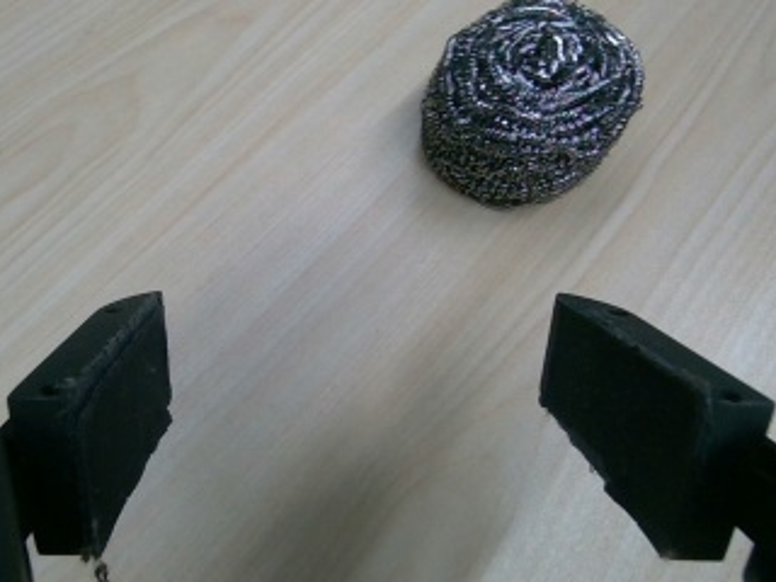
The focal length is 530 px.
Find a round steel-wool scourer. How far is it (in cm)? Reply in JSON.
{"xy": [534, 95], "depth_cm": 14.0}
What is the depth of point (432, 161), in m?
0.171
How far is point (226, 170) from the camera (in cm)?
18.3
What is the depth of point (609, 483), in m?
0.082
